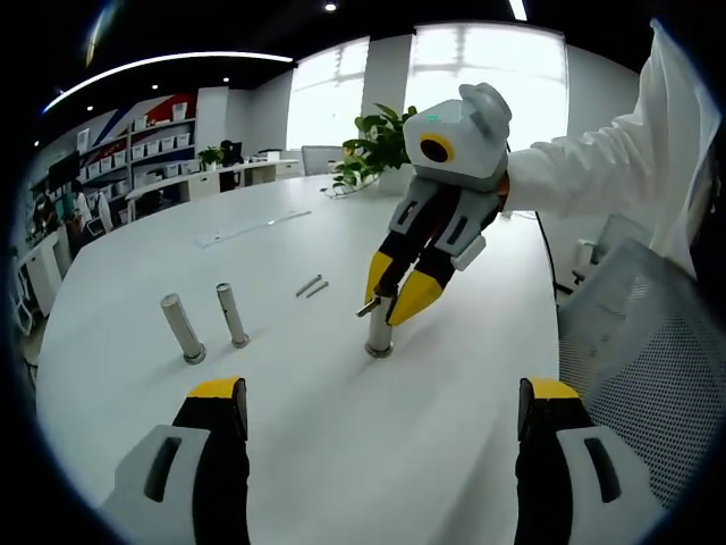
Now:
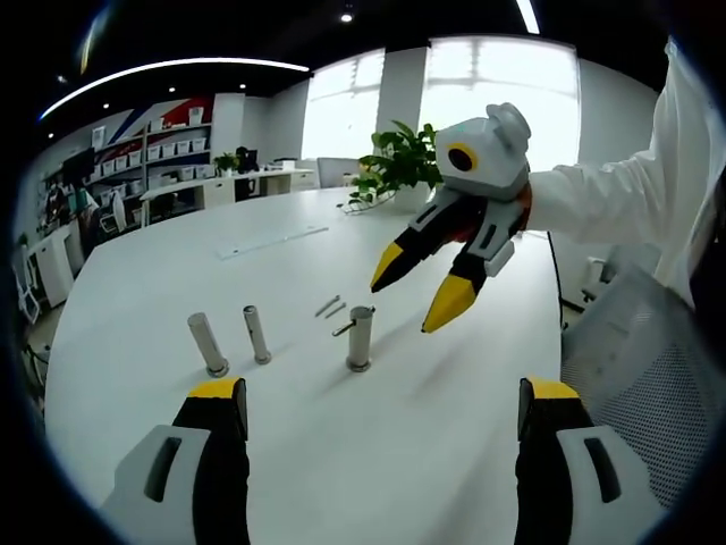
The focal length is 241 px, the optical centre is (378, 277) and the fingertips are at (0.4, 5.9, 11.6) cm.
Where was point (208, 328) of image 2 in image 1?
[182, 312]
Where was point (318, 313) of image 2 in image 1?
[299, 293]
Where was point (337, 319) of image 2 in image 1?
[319, 299]
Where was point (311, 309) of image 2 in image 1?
[292, 289]
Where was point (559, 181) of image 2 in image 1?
[538, 158]
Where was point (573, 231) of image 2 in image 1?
[555, 208]
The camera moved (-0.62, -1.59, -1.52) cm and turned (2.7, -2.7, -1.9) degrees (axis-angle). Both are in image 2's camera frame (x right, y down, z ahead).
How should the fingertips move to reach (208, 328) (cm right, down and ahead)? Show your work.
Same point in image 1: (182, 312)
Lens distortion: too large to triangulate
Estimated depth ≈ 17.2 cm
Right of the camera ≈ -15.2 cm
Down from the camera ≈ 4.6 cm
Offset = (right, down, depth) - fingertips = (-15.2, 4.6, 17.2) - (0.4, 5.9, 11.6) = (-15.6, -1.3, 5.6) cm
Between the fingers? no
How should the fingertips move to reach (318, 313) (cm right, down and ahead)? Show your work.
Same point in image 1: (299, 293)
Lens distortion: too large to triangulate
Estimated depth ≈ 29.8 cm
Right of the camera ≈ -7.7 cm
Down from the camera ≈ 4.7 cm
Offset = (right, down, depth) - fingertips = (-7.7, 4.7, 29.8) - (0.4, 5.9, 11.6) = (-8.1, -1.2, 18.2) cm
Between the fingers? no
